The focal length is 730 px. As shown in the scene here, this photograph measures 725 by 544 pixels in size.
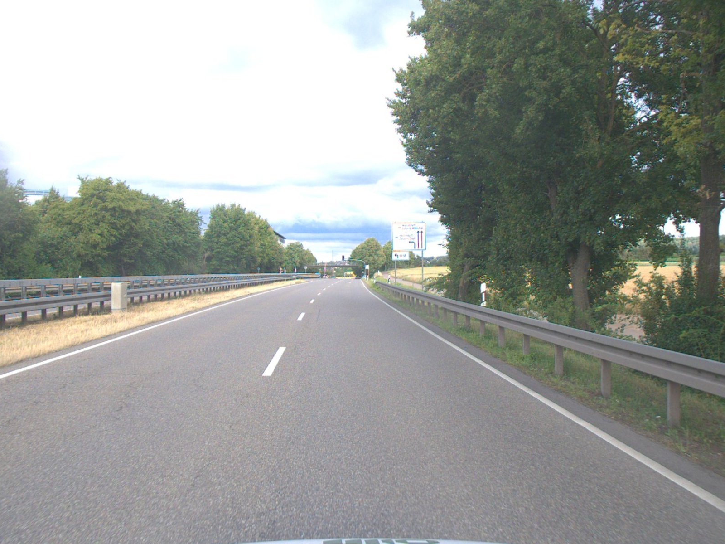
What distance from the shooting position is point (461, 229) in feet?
119

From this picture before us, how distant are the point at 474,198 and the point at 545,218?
12.4 meters

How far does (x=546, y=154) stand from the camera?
19.2m

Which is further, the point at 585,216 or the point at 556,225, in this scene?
the point at 556,225

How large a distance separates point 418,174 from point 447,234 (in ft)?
16.6

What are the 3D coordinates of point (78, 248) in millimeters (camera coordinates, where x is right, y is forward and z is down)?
(-22758, 57965, -1818)

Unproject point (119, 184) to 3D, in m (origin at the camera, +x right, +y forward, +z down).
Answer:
(-22.23, 66.23, -7.59)

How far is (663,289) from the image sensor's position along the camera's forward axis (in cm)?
1316

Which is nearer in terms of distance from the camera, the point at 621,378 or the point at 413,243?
the point at 621,378

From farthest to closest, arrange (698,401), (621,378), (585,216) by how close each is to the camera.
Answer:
(585,216) > (621,378) > (698,401)

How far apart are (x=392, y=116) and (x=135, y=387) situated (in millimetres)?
25387

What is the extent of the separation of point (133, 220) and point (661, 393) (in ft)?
203

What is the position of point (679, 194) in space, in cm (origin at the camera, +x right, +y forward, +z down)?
(676, 1580, -158)

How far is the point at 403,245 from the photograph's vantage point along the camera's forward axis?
54.3 meters

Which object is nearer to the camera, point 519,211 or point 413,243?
point 519,211

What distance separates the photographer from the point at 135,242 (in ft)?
221

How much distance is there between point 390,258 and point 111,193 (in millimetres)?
26254

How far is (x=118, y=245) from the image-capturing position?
67.2 m

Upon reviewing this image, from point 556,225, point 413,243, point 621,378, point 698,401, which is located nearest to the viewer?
point 698,401

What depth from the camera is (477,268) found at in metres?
29.4

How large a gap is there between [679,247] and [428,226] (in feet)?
126

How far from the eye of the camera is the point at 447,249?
38361 mm

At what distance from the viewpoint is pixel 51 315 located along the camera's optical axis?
2333 cm
